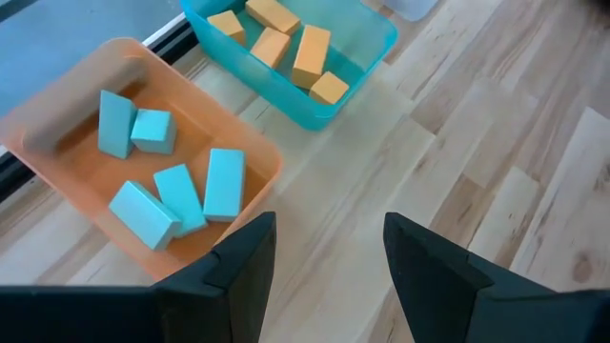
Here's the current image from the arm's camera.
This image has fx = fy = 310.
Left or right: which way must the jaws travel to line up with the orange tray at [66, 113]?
Hmm, left.

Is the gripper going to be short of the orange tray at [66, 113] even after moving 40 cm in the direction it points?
Nope.

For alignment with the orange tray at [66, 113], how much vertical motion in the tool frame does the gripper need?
1.4 cm up.

